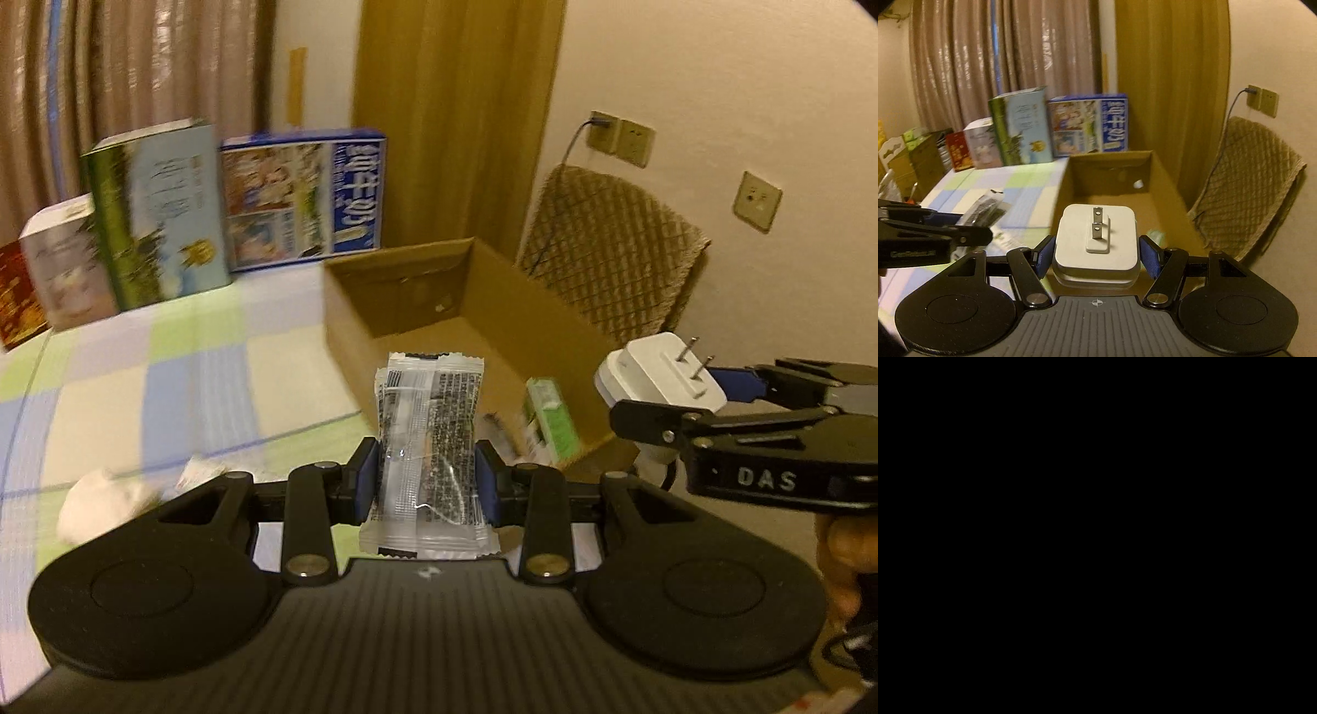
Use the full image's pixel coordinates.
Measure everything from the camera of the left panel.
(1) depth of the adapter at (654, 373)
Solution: I'd say 0.179 metres.
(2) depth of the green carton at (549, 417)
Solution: I'd say 0.395 metres.
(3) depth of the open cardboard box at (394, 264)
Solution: I'd say 0.496 metres.
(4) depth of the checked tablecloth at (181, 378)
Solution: I'd say 0.450 metres.
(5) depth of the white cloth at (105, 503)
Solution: I'd say 0.258 metres.
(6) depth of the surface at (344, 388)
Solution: I'd say 0.477 metres.
